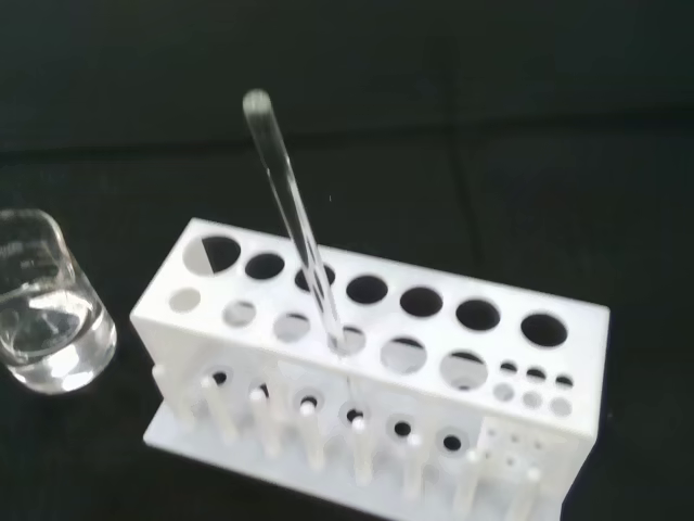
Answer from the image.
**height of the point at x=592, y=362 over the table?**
roughly 88 mm

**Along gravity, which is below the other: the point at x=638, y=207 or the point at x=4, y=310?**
the point at x=638, y=207

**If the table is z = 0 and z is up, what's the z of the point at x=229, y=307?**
roughly 87 mm

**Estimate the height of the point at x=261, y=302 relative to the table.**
roughly 88 mm

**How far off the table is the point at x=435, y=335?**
roughly 88 mm

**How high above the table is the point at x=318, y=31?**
roughly 0 mm

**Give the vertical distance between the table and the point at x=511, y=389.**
roughly 86 mm

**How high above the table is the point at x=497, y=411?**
roughly 88 mm

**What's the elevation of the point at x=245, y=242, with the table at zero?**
roughly 87 mm

